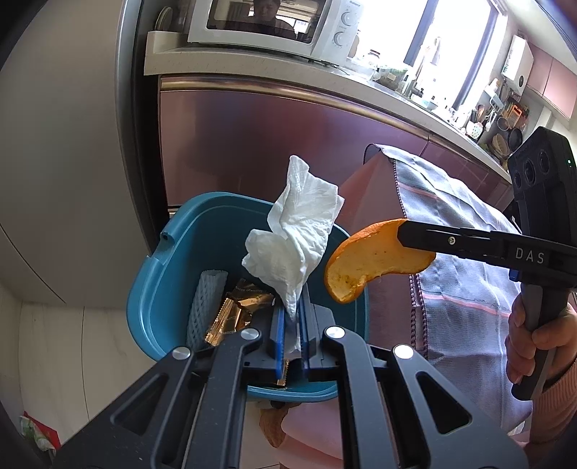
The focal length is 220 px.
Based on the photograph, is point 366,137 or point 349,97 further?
point 366,137

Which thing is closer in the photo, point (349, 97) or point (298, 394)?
point (298, 394)

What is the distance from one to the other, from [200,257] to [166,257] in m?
0.075

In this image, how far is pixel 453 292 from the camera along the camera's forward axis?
15.5 cm

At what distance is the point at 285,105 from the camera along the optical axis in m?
0.381

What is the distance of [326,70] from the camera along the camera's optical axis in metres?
0.354

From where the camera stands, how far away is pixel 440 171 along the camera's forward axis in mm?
322

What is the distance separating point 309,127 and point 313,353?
0.452 m

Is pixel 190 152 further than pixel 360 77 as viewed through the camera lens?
No

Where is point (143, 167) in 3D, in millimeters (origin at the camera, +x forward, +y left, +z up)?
(390, 320, 144)

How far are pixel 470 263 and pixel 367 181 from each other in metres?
0.229

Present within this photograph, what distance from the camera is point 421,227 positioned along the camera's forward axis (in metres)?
0.128

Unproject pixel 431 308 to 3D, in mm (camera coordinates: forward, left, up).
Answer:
(139, -107, -57)

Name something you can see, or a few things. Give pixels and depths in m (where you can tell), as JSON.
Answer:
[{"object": "crumpled white tissue", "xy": [296, 237], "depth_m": 0.101}, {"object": "white foam net", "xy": [205, 307]}, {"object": "gold wrapper", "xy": [234, 310], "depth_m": 0.253}, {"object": "microwave", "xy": [273, 25]}, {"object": "teal bin", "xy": [169, 274], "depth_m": 0.178}]

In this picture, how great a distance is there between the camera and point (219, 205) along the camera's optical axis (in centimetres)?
23.2

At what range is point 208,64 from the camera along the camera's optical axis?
0.903 ft

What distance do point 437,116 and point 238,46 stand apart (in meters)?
1.231

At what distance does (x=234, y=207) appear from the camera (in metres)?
0.235
